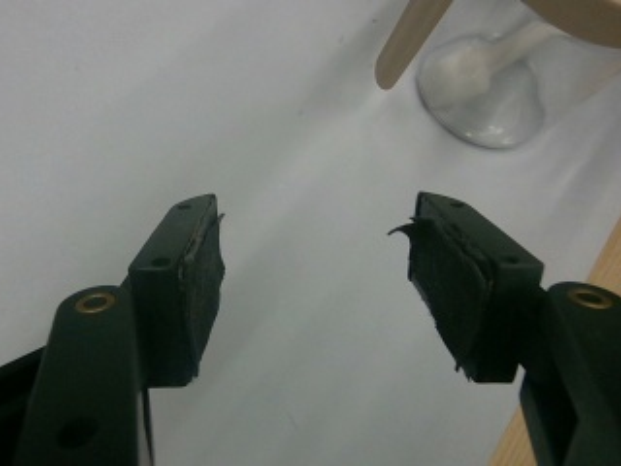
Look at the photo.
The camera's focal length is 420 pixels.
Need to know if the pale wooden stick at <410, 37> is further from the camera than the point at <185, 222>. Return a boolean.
True

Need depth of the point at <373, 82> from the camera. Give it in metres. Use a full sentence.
The estimated depth of the point at <373, 82> from the camera is 0.23 m.

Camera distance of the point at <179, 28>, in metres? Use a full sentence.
The camera sees the point at <179, 28> at a depth of 0.22 m.

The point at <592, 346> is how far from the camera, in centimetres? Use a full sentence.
The z-distance from the camera to the point at <592, 346> is 6 cm.

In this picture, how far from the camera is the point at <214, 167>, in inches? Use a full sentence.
The distance from the camera to the point at <214, 167> is 8 in.

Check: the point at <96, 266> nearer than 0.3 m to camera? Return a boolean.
True

